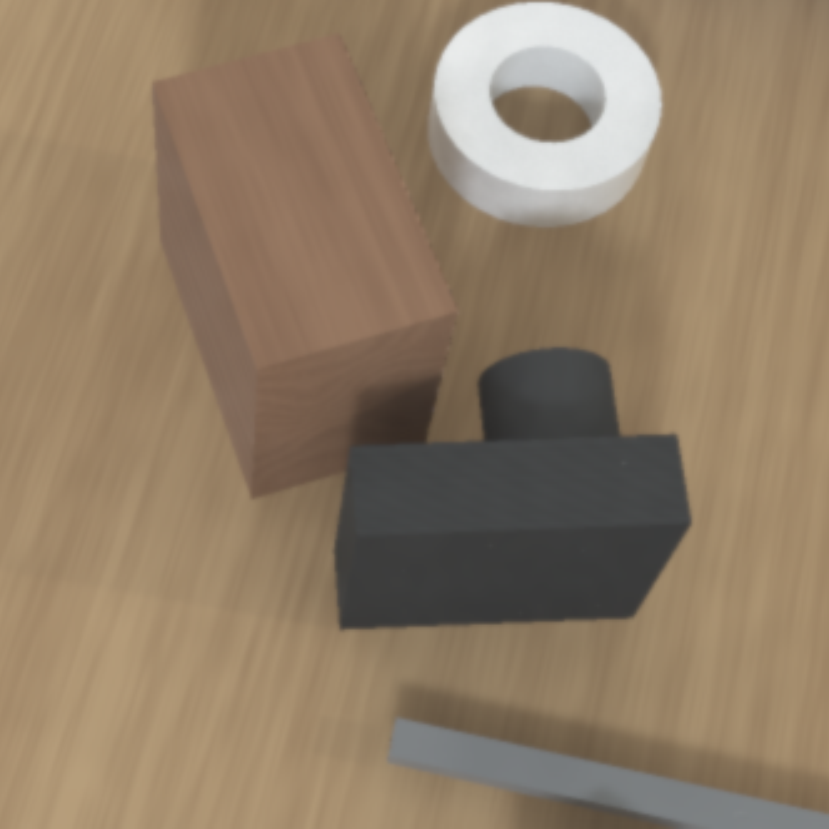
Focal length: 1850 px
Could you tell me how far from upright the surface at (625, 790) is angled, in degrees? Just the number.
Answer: 90
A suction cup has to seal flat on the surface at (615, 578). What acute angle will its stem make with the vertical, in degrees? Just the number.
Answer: 90
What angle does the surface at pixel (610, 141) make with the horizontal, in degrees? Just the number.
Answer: 0
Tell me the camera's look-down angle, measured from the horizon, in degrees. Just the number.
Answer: 64
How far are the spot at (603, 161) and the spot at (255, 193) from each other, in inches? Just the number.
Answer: 4.7
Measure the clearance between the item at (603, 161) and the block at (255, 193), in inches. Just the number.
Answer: 1.3
